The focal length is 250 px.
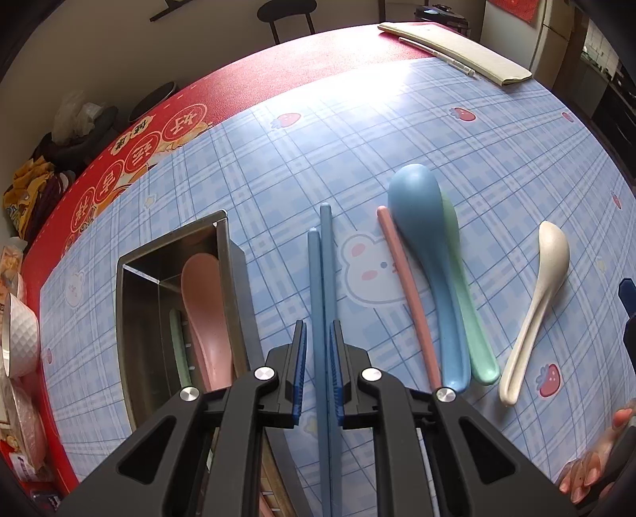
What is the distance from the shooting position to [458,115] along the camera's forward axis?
0.183 m

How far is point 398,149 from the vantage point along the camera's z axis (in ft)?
0.574

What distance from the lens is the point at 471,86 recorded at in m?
0.200

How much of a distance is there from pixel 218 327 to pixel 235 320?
35mm

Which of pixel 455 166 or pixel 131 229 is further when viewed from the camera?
pixel 131 229

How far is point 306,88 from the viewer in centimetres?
22.5

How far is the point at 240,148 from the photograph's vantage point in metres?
0.203

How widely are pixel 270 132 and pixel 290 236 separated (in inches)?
4.61

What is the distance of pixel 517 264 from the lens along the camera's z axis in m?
0.129

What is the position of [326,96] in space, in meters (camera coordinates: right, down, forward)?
(0.011, -0.177, 0.214)

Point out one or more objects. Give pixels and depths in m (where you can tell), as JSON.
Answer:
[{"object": "pink spoon", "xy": [205, 310], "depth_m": 0.137}, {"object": "cream spoon", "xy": [541, 294]}, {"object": "blue spoon", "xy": [425, 247], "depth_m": 0.131}, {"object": "green spoon", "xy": [475, 338], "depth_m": 0.113}, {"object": "green chopstick", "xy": [178, 346], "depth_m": 0.141}, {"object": "steel utensil tray", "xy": [131, 318], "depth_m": 0.127}]

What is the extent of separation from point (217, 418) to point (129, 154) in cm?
37.6

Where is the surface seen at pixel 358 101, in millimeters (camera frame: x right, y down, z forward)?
(42, -164, 204)

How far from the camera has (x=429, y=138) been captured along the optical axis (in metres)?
0.176

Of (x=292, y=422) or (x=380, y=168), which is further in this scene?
(x=380, y=168)

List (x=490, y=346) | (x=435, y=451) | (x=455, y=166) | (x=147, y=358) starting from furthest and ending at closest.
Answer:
(x=455, y=166)
(x=147, y=358)
(x=490, y=346)
(x=435, y=451)

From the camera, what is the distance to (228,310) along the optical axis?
108 millimetres

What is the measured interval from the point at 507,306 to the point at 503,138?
173 millimetres
